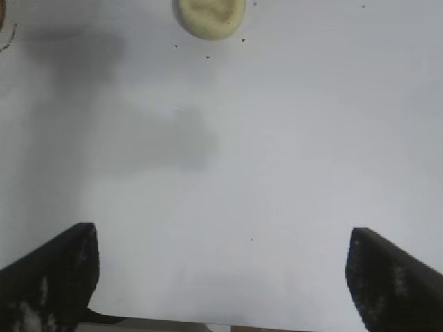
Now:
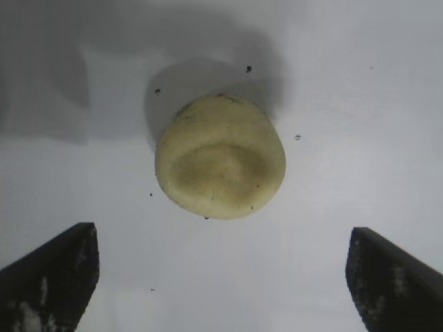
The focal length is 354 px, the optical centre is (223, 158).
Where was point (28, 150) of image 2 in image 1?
[114, 24]
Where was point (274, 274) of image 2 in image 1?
[251, 86]
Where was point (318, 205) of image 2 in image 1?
[271, 40]
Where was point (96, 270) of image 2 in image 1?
on the gripper
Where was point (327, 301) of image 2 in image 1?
[284, 100]
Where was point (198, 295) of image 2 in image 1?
[207, 104]
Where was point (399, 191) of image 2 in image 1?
[314, 27]
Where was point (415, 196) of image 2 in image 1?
[323, 29]
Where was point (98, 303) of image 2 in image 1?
[148, 114]
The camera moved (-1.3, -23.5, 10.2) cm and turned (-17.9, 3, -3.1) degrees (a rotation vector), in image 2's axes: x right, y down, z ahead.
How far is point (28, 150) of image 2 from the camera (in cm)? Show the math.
In image 1: (114, 24)
Lens distortion: small
With the camera's turn undone = (114, 24) rotated by (17.9, -3, 3.1) degrees = (81, -138)
Parallax in y = -138 - 150 = -288 px
Pixels from centre = -138 - 158 = -296 px
Depth = (focal length * move down - pixels from centre * move ahead) / parallax = (354 * (-23.5) - (-296) * 10.2) / (-288) = (-8319 - (-3019.2)) / (-288) = -5299.8 / (-288) = 18.4 cm
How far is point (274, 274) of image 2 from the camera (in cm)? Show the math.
In image 1: (251, 86)
Lens distortion: small
With the camera's turn undone = (251, 86) rotated by (17.9, -3, 3.1) degrees = (242, -40)
Parallax in y = -40 - 274 = -314 px
Pixels from centre = -40 - 158 = -198 px
Depth = (focal length * move down - pixels from centre * move ahead) / parallax = (354 * (-23.5) - (-198) * 10.2) / (-314) = (-8319 - (-2019.6)) / (-314) = -6299.4 / (-314) = 20.1 cm
